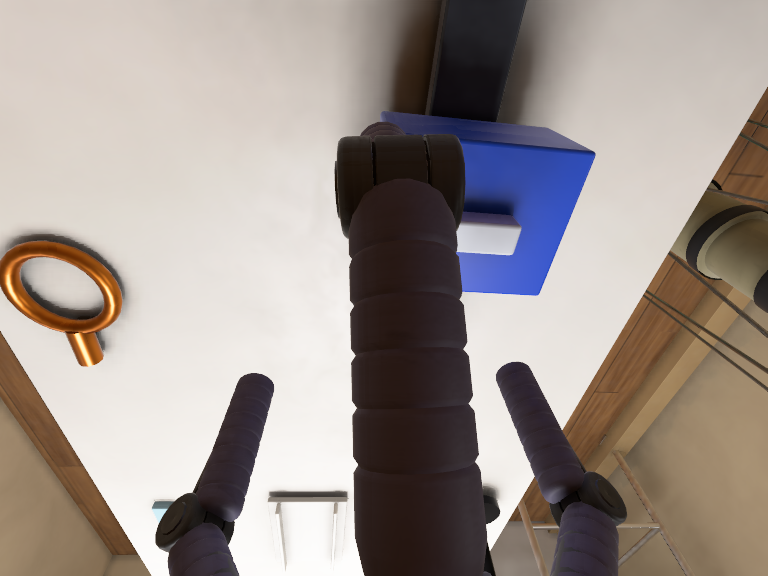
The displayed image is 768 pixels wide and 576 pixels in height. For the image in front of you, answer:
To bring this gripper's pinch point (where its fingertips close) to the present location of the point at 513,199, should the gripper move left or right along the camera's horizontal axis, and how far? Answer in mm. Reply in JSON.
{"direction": "right", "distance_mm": 61}

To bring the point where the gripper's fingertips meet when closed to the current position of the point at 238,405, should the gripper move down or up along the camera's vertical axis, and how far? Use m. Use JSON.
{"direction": "down", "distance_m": 0.029}

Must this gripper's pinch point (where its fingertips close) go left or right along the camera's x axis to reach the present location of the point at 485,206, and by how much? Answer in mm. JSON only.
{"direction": "right", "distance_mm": 48}

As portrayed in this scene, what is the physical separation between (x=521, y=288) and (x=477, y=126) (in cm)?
8.9

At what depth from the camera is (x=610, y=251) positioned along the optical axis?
0.979 feet

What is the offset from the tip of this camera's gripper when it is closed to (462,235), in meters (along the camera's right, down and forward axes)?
(0.036, -0.035, 0.041)

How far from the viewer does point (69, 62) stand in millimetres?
210

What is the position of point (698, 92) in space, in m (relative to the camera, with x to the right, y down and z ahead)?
(0.198, -0.123, 0.235)

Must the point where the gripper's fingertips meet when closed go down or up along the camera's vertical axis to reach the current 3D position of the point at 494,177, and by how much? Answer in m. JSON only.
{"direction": "up", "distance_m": 0.062}

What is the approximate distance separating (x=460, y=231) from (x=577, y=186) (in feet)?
0.199

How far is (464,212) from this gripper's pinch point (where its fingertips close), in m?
0.076

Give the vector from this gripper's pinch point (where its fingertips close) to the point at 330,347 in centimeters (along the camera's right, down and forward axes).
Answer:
(-4.9, 4.3, 21.0)

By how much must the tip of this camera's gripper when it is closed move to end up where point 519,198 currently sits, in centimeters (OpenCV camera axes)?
(6.4, -5.3, 4.7)

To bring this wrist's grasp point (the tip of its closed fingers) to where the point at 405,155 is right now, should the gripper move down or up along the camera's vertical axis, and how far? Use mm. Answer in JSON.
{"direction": "up", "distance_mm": 27}

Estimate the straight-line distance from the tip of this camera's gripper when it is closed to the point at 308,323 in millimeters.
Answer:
205

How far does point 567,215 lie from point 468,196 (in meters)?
0.052

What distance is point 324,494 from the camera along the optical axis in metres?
0.485

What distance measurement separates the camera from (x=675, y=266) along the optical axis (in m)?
1.461

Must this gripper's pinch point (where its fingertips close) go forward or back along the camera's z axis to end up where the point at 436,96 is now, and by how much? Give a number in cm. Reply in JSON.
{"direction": "forward", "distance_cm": 7.5}

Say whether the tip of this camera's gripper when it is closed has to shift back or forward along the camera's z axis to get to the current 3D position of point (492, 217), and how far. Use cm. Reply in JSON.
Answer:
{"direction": "forward", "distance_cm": 4.5}
